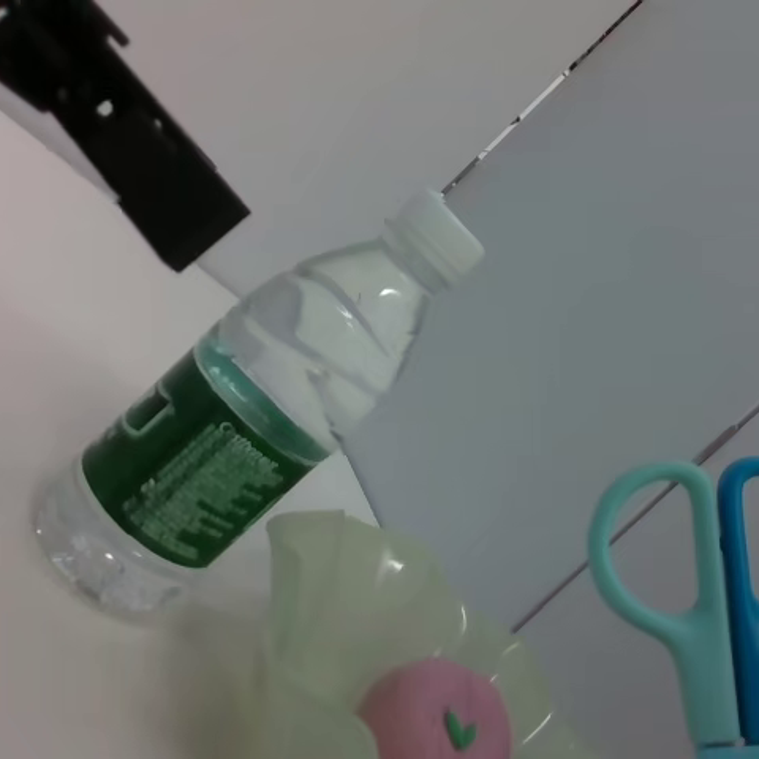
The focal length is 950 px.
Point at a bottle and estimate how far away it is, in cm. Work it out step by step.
Location: (268, 394)
Opposite edges: (68, 580), (456, 219)
Size in the image = sqrt((456 - 68)^2 + (580 - 219)^2) = 530 px
Real size: about 17.4 cm
Distance = focal length * real size / size in the image = 950 * 17.4 / 530 = 31.2 cm
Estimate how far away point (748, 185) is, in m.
0.608
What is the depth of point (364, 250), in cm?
32.7
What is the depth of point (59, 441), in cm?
38.9
